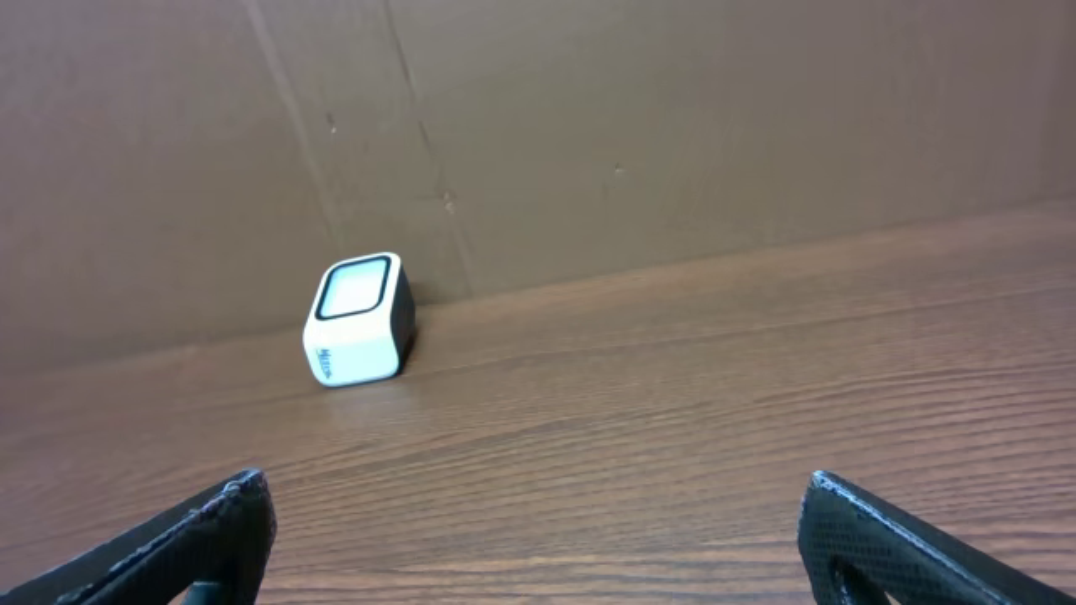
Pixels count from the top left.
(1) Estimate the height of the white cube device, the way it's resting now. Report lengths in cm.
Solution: About 8.6cm.
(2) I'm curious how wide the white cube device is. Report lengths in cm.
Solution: About 11.0cm.
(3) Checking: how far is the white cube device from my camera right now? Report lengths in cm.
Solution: About 51.3cm.
